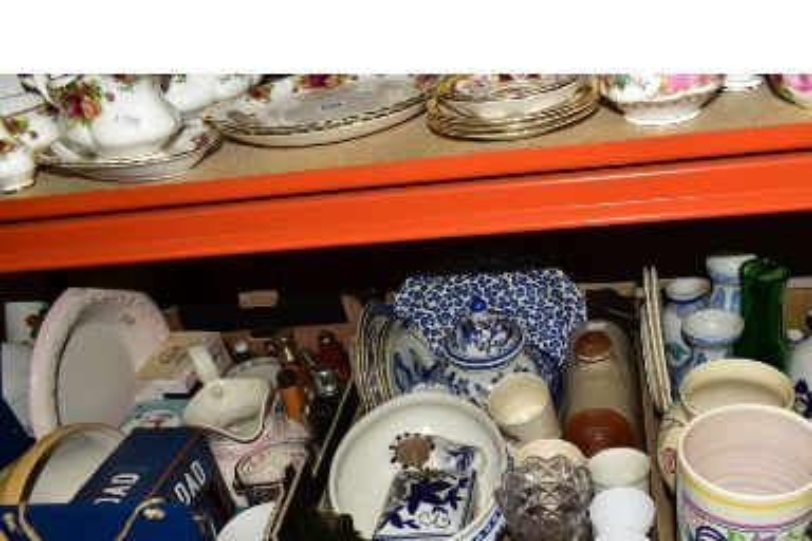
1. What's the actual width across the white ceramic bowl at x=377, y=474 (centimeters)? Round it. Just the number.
21
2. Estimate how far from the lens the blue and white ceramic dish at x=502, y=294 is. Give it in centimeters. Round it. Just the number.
141
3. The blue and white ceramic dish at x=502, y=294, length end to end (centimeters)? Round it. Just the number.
24
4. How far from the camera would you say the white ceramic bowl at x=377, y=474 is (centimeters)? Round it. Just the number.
126
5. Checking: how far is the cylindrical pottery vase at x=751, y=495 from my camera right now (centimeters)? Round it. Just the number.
95
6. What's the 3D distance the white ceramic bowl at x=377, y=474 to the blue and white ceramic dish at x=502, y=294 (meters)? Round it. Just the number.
0.30
